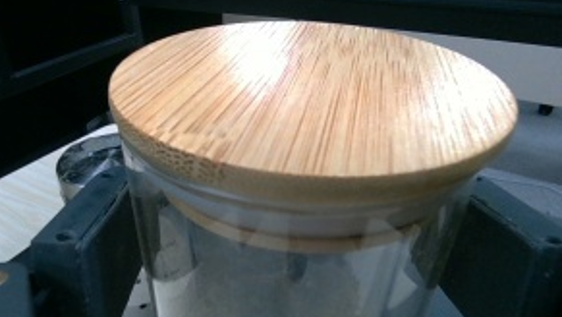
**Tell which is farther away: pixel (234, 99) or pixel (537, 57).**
pixel (537, 57)

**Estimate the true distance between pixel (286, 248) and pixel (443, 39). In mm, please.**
about 1467 millimeters

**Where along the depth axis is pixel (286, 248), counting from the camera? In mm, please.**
about 56 millimeters

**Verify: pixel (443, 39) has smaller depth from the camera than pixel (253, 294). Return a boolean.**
false

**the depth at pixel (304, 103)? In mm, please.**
about 66 millimeters

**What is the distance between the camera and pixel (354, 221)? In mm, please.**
about 54 millimeters

